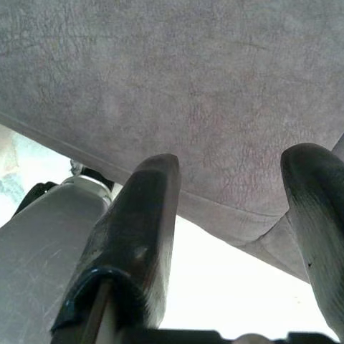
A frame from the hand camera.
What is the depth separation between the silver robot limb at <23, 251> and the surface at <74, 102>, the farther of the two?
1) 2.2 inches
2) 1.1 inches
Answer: 1
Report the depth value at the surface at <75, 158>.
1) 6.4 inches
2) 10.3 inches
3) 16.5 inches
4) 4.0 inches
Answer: 2
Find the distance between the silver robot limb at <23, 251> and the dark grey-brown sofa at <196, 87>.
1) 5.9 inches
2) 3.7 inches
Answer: 1
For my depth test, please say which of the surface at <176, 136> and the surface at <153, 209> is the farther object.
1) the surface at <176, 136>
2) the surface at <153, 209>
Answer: 1
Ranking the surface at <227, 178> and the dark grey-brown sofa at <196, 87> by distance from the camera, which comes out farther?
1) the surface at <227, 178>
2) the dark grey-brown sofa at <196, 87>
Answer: 1
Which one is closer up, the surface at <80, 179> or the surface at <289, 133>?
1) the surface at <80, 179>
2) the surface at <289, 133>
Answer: 2
